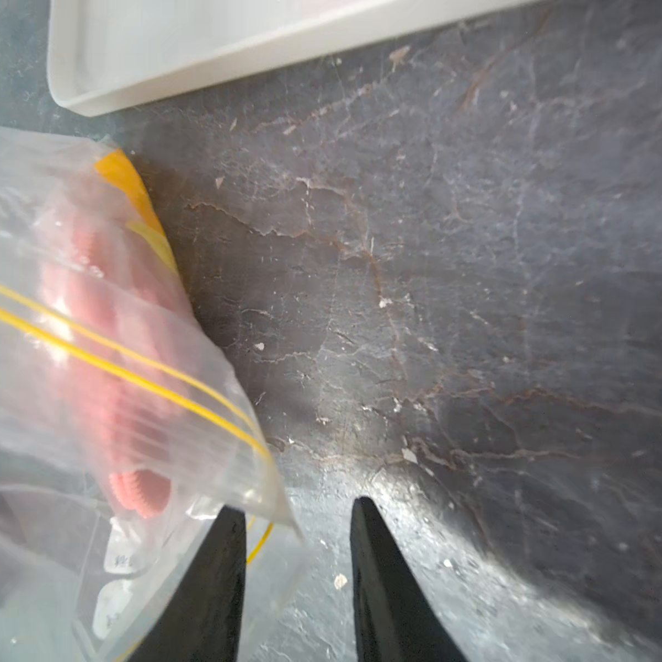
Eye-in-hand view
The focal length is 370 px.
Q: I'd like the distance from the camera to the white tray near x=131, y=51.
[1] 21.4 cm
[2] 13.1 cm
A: 1
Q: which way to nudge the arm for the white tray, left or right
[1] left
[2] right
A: 1
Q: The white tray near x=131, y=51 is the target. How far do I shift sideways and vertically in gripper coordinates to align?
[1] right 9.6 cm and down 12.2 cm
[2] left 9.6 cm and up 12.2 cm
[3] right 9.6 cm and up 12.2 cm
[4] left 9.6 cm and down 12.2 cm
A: 2
